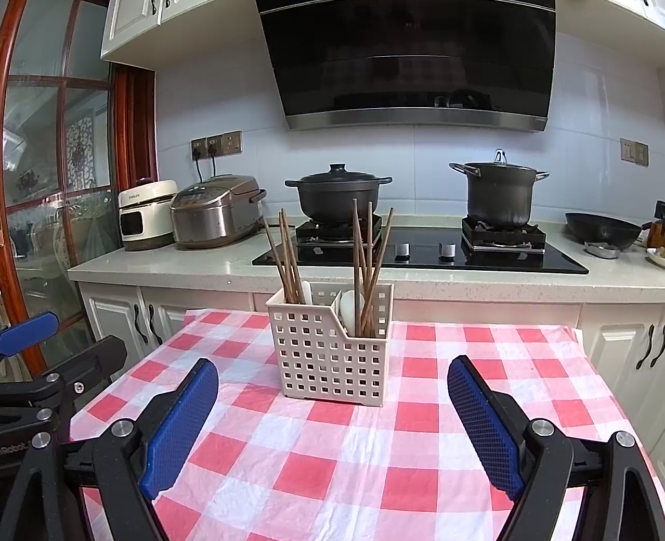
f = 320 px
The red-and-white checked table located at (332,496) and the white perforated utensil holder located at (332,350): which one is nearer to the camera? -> The red-and-white checked table, it seems.
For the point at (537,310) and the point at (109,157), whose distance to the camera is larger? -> The point at (109,157), I'd say.
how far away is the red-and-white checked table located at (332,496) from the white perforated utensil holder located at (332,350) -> Approximately 174mm.
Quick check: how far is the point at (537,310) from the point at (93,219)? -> My estimate is 1794mm.
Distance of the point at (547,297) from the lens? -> Depth: 528mm.
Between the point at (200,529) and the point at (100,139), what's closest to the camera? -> The nearer one is the point at (200,529).
